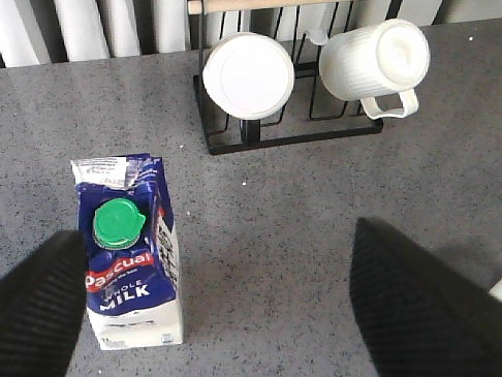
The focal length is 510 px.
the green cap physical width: 0.033 m.
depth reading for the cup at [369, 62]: 0.527 m.
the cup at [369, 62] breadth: 0.121 m.
